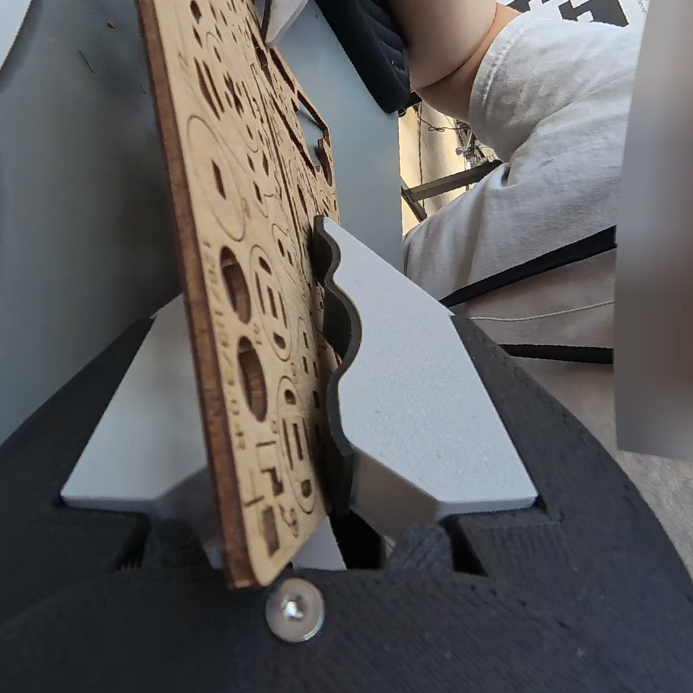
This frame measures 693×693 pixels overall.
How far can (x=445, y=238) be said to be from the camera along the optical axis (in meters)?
0.38

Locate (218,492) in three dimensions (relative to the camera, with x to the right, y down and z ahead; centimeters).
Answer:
(-1.3, 1.4, 5.1)

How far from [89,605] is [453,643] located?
0.04 m

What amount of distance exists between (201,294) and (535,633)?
0.158 feet

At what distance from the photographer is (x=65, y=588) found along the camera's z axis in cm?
5.9

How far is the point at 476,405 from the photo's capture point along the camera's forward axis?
0.267 ft

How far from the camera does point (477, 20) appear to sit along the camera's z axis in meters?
0.36

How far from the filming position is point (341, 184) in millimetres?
256

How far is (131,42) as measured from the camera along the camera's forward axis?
0.428ft

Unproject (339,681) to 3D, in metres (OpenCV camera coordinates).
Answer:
(-0.001, 0.030, 0.051)

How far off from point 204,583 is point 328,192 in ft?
0.57

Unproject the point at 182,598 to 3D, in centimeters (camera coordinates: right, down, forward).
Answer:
(-1.8, 2.5, 5.5)

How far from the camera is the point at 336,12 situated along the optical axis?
271 mm

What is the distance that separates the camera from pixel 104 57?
121 mm

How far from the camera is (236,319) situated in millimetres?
62
